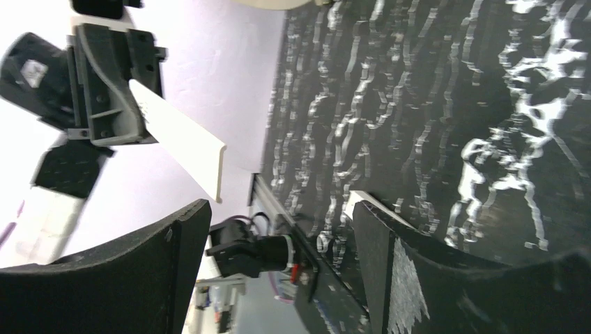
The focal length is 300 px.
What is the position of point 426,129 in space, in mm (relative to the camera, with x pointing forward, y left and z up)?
(286, -123, 38)

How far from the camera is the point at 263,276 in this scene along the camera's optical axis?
0.703 meters

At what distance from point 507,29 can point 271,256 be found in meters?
0.427

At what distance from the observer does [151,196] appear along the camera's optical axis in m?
0.734

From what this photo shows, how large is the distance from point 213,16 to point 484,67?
0.598m

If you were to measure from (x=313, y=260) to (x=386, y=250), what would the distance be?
0.396m

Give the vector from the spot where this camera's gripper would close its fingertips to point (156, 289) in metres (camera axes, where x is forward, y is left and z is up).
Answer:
(-0.058, 0.034, -0.019)

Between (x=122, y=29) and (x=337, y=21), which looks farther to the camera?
(x=337, y=21)

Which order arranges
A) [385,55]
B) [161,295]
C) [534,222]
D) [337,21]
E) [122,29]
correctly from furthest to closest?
[337,21] → [385,55] → [122,29] → [534,222] → [161,295]

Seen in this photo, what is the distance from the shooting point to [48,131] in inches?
24.97

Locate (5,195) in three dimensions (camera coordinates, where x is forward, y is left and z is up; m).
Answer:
(0.643, 0.623, -0.055)

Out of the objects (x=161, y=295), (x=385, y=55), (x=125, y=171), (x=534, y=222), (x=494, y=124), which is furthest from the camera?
(x=125, y=171)

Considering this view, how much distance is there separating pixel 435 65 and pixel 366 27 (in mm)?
145

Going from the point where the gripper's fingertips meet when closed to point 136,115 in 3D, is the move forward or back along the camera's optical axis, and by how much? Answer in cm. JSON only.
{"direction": "forward", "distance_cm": 6.0}

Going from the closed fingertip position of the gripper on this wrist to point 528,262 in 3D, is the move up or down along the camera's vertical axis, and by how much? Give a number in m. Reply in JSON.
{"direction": "down", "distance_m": 0.044}

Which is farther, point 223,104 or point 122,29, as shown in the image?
point 223,104

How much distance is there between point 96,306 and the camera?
6.3cm

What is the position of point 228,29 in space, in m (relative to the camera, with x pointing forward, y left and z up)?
(0.681, 0.154, 0.319)

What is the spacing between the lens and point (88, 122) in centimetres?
25.1

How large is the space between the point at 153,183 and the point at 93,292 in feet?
2.396

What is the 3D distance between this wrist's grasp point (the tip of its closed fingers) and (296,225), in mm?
408

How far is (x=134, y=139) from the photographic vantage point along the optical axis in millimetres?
224

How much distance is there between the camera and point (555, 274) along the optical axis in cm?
3.9

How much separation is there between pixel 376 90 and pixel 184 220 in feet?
1.004

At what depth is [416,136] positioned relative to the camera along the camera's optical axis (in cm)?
29.6

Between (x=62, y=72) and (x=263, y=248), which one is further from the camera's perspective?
(x=263, y=248)

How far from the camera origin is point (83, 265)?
0.067m
